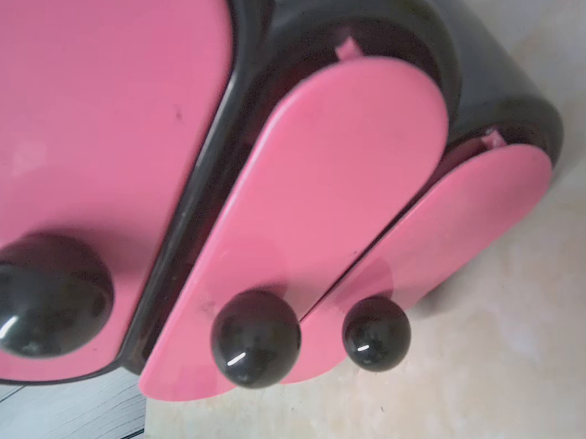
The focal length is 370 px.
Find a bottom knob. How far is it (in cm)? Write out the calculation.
Pixel: (254, 326)
Endpoints: (211, 339), (300, 339)
Size in the image = 300 - 211 = 89 px
True size ~ 2.8 cm
Distance = focal length * true size / size in the image = 370 * 2.8 / 89 = 11.6 cm
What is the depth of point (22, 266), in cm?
8.2
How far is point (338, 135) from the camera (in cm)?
8.3
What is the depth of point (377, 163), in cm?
9.2
